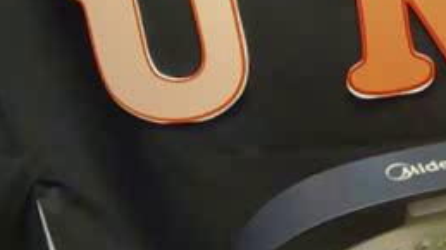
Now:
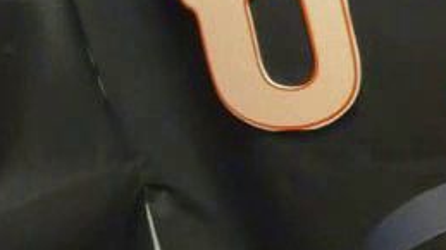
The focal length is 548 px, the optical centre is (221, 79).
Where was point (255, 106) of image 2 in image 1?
[142, 98]
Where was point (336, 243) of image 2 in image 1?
[215, 236]
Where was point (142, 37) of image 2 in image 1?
[29, 28]
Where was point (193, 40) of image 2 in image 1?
[80, 31]
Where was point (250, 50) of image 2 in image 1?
[137, 41]
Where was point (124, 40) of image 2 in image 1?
[10, 32]
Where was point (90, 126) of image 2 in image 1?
out of view
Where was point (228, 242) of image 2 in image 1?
[121, 238]
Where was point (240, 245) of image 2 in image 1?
[133, 241]
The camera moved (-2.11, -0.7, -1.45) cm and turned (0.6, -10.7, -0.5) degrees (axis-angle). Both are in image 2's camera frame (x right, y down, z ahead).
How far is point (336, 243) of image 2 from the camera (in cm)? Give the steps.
Match in image 1: (215, 236)
Lens distortion: too large to triangulate
Depth ~ 92.3 cm
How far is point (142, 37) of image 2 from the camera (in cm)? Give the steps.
Match in image 1: (29, 28)
Lens distortion: too large to triangulate
Depth ~ 106.5 cm
